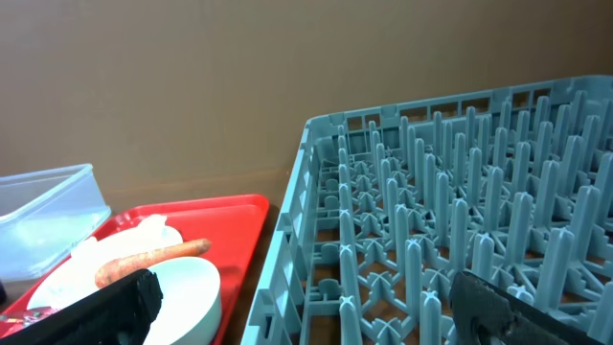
How much distance separates the camera from point (356, 133)?
Estimated at 57.6cm.

distance from camera to point (146, 20)?
Estimated at 54.3cm.

Which object lies further away from the lens, point (371, 289) or point (52, 31)?
Point (52, 31).

I'm trying to figure out if point (275, 149) or point (463, 171) is closer to the camera. Which?
It looks like point (463, 171) is nearer.

